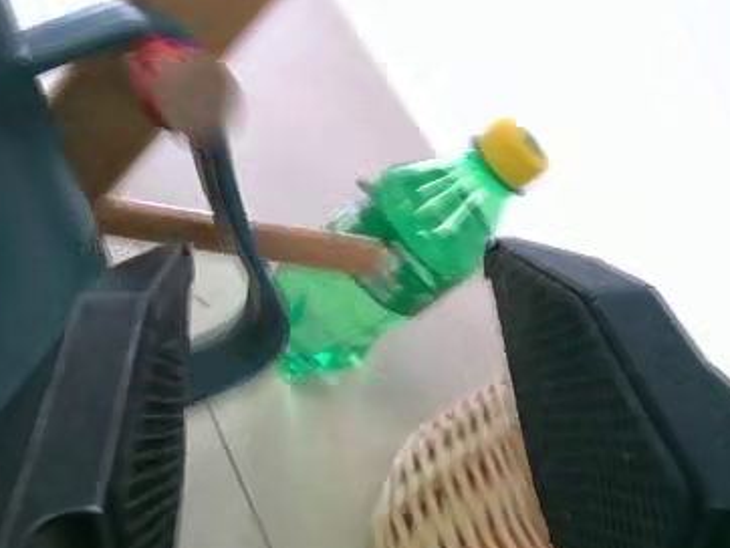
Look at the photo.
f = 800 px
Query: Is the point at (287, 468) less than 450 mm away from where the picture was taken? Answer yes or no.
Result: Yes.
Query: What's the camera depth reading for the point at (309, 502)? A rough figure will do.
Result: 306 mm.
Query: Which of these two is further from the camera: the point at (142, 335), the point at (337, 530)?
Result: The point at (337, 530).
Query: Let me know the depth of the point at (557, 299). A rough figure will do.
Result: 83 mm.
